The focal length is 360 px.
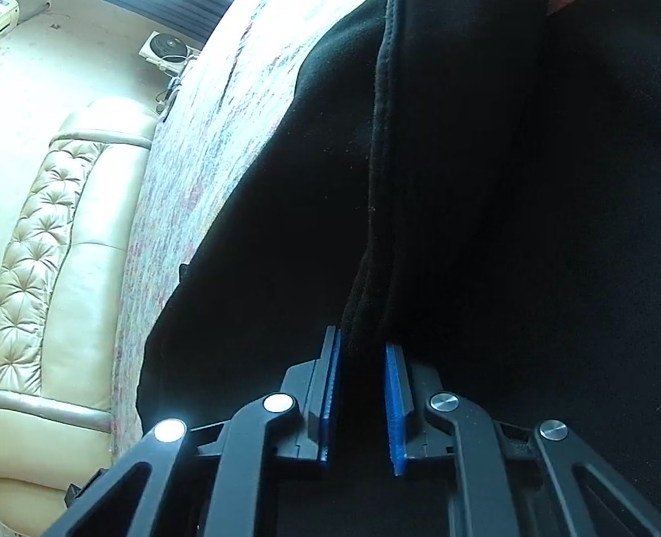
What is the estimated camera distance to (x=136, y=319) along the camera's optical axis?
76.0 centimetres

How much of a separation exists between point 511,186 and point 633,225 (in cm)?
4.4

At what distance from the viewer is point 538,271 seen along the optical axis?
93 millimetres

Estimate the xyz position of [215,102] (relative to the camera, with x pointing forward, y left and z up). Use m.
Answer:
(0.573, 0.218, 0.299)

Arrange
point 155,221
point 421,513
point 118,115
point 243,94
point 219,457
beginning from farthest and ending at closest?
1. point 118,115
2. point 155,221
3. point 243,94
4. point 421,513
5. point 219,457

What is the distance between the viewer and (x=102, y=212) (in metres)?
1.27

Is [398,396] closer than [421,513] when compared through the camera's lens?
Yes

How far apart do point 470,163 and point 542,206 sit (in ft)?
0.09

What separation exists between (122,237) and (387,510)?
56.78 inches

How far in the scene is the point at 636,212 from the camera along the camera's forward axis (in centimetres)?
7.0

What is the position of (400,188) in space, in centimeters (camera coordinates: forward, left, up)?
(10.1, -2.0, 2.4)

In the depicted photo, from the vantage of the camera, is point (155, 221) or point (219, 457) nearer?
point (219, 457)

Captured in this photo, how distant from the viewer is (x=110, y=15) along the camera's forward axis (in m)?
2.14

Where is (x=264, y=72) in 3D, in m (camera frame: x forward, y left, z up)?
(0.368, 0.083, 0.229)

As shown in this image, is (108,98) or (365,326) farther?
(108,98)

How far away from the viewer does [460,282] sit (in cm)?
11.4

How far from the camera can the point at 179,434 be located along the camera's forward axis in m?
0.07

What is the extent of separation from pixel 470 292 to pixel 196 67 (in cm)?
161.0

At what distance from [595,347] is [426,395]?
5.0cm

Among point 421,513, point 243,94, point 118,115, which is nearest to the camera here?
point 421,513

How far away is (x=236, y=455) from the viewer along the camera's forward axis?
0.205 ft

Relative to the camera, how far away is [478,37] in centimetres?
8.6
